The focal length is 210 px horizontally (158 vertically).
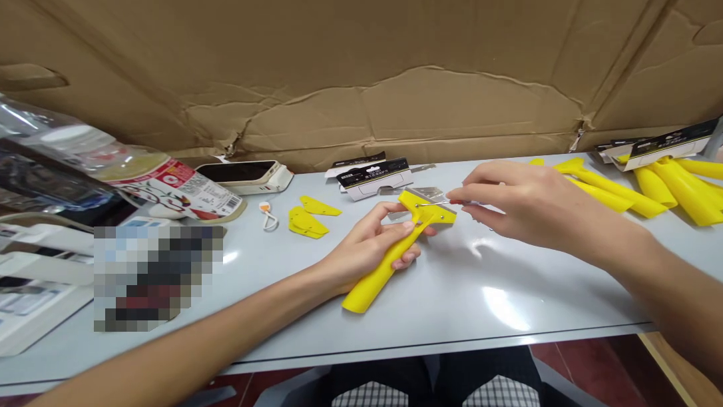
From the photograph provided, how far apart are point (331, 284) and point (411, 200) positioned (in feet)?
0.469

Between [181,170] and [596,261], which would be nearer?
[596,261]

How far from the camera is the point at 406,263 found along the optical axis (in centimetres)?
23.5

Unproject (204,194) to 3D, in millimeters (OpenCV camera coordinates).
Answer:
(-209, -15, 406)

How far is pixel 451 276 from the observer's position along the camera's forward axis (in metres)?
0.230

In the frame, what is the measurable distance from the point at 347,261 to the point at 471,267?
145mm

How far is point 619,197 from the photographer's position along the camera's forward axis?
0.681 feet

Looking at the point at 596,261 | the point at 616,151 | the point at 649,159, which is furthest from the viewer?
the point at 616,151

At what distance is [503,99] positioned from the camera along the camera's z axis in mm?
314

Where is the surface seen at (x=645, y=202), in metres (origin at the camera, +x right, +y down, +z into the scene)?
(0.383, -0.006, 0.185)

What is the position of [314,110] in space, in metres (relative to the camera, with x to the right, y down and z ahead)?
(-0.068, -0.202, 0.418)

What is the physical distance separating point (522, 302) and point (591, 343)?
35.68 inches

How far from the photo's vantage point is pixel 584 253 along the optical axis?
0.111m

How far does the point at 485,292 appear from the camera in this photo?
0.661ft

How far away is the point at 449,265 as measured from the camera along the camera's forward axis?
24.2 cm

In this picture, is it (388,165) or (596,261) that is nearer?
(596,261)

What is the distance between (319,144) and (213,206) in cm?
20.8

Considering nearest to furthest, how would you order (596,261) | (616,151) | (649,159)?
(596,261) → (649,159) → (616,151)

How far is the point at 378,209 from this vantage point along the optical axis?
0.879 feet

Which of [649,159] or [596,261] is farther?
[649,159]

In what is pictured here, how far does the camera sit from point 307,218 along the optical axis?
0.388 meters

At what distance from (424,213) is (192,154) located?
473mm

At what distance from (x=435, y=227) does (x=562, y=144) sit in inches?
14.00
